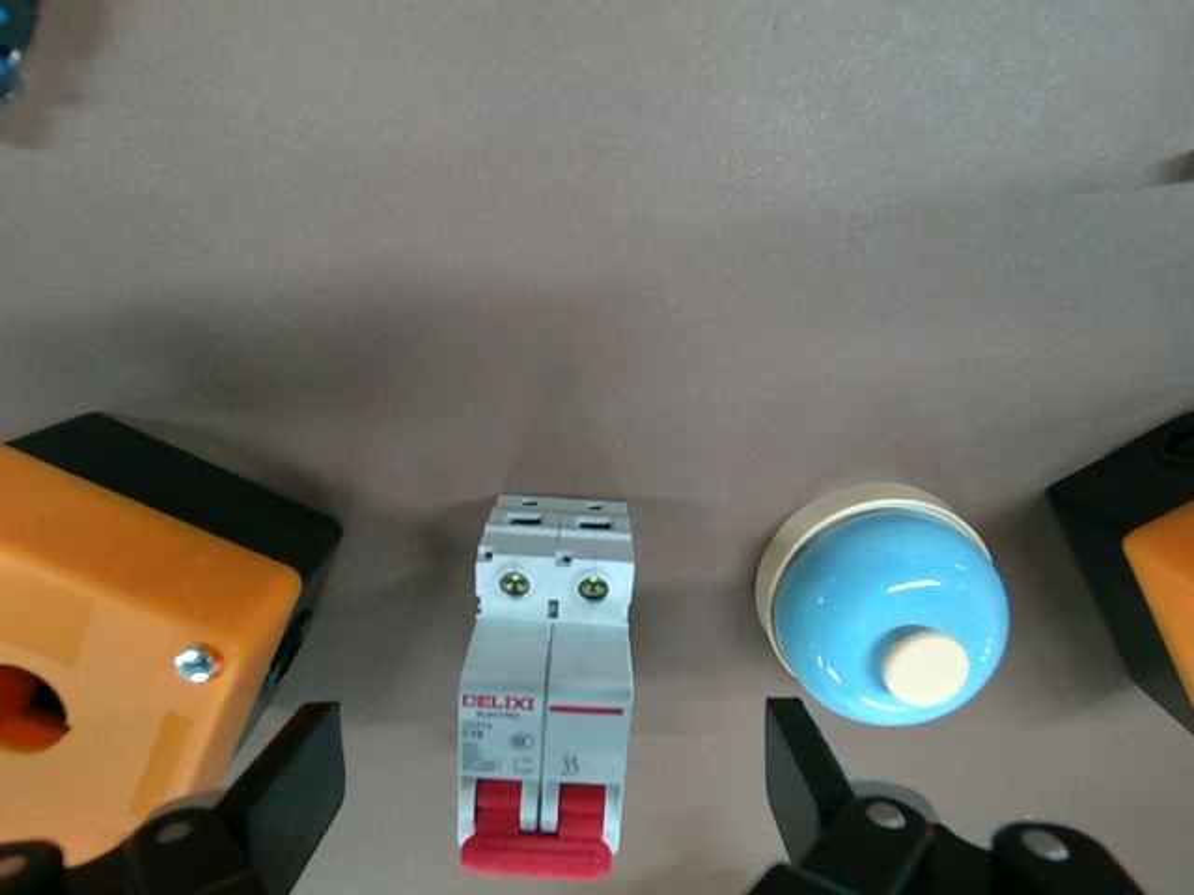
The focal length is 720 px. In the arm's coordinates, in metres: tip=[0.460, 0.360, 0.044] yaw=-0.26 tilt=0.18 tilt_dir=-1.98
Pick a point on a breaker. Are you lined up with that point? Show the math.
Breaker: at (545, 679)
Where the gripper would land: (553, 713)
Gap right in the image ≈ -0.001 m
Gap up in the image ≈ 0.017 m
Image right, in the arm's axes = (cos(yaw), sin(yaw)) = (cos(-0.26), sin(-0.26)) = (0.966, -0.257)
Image up, in the arm's axes = (-sin(yaw), cos(yaw)) = (0.257, 0.966)
Move = gap right · image right + gap up · image up = -0.001 · (0.966, -0.257) + 0.017 · (0.257, 0.966) = (0.003, 0.017) m
New position = tip + move = (0.460, 0.360) + (0.003, 0.017) = (0.463, 0.377) m
Length of the move = √(0.003² + 0.017²) = 0.017 m
Lined up (within 0.02 m)? 0.017 < 0.02, so yes
